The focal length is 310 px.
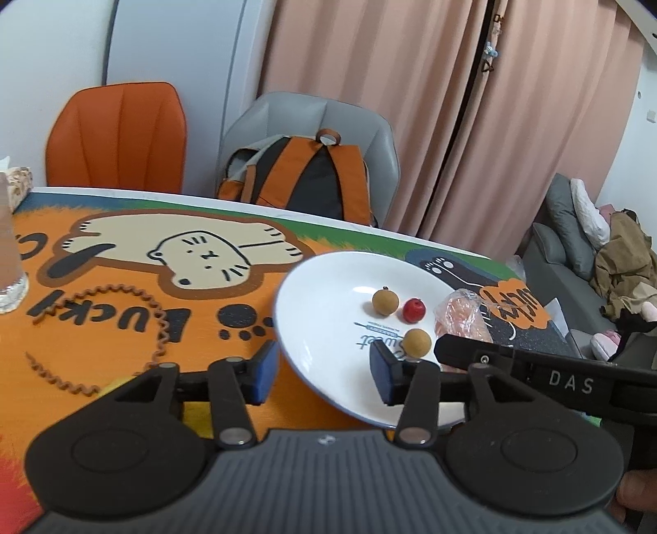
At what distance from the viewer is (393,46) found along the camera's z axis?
1113 millimetres

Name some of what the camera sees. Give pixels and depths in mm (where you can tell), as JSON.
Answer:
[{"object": "small red fruit", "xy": [414, 310], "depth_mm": 301}, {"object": "orange chair", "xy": [117, 137], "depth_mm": 734}, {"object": "white plate", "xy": [324, 328], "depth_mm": 271}, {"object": "yellow fruit", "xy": [192, 410]}, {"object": "backpack", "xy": [304, 176], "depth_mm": 677}]

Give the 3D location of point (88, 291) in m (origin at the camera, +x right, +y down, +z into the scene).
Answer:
(-0.236, 0.017, 0.237)

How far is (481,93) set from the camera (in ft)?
3.960

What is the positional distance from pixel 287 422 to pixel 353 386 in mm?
60

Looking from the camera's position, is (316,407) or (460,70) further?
(460,70)

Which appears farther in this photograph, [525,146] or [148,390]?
[525,146]

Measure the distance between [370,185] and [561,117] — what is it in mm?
1626

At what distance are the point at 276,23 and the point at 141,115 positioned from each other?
0.778 m

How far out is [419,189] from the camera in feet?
5.078

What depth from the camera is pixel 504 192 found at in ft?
5.162

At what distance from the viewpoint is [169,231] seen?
356mm

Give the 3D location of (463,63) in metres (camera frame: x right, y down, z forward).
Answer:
(0.675, -1.027, 1.117)

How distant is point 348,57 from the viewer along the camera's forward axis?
115.8 cm

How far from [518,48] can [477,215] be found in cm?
105.9

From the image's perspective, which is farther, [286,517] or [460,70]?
[460,70]

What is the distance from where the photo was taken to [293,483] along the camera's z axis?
1.82 inches

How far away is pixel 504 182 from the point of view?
153.5 centimetres
